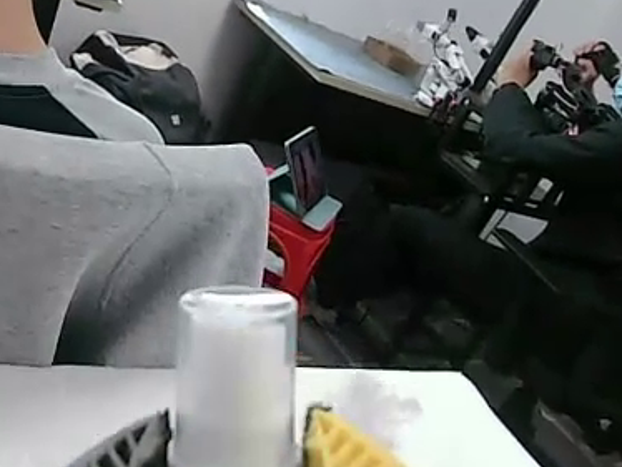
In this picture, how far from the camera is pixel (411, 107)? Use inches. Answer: 81.3 in, roughly.
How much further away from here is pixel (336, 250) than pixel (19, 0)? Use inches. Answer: Roughly 55.7 in.
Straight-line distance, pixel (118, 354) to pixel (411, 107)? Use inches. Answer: About 63.2 in, straight-line.
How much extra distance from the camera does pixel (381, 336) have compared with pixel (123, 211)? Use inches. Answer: 64.6 in behind.
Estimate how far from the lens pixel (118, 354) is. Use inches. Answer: Close to 22.7 in.
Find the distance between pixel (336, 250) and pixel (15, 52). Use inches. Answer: 57.4 in
